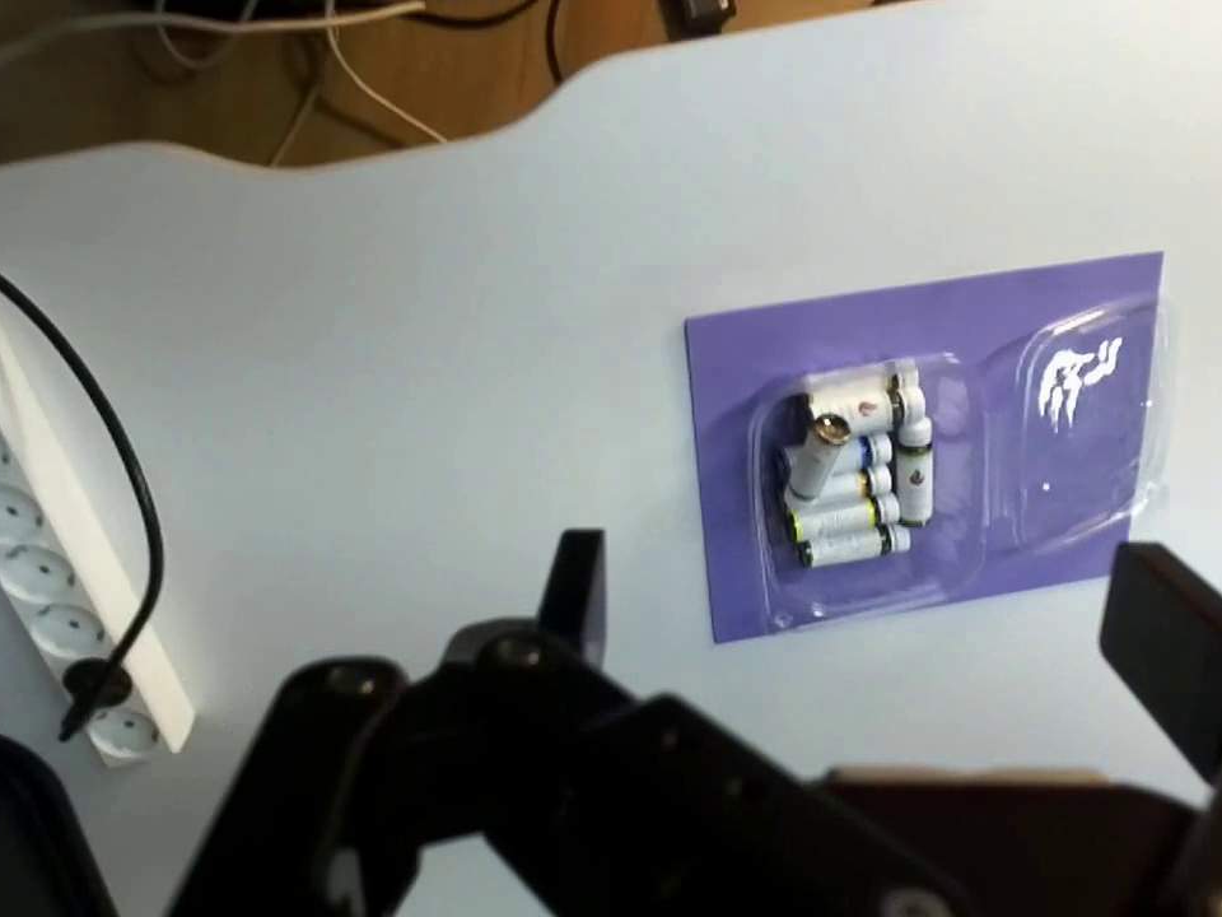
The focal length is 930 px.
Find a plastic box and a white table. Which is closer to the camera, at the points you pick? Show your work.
Plastic box: at (948, 555), depth ≈ 69.7 cm
White table: at (438, 382), depth ≈ 57.9 cm
Compare the depths: 57.9 < 69.7
Answer: white table
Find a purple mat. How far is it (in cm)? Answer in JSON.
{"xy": [731, 600], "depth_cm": 68.3}
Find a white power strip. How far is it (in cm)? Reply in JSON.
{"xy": [56, 549], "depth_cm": 55.5}
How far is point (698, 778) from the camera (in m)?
0.087
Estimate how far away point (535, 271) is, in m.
0.561
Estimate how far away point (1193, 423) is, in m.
0.688
